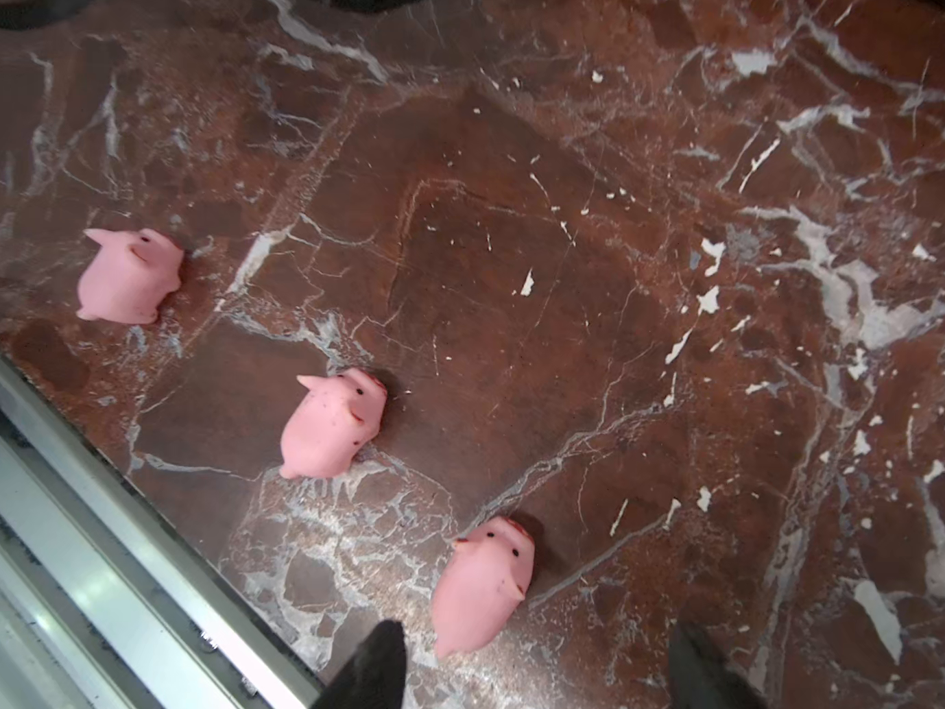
To tow the pale-pink plastic pig figurine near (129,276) over to the pink pig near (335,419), which way should the robot drag it, left or right?
A. left B. right
Answer: B
To wedge a folded napkin into the gap between the pink pig and the pale-pink plastic pig figurine, which side of the pink pig should it go against, from the camera's view: right or left?
A. right B. left
Answer: B
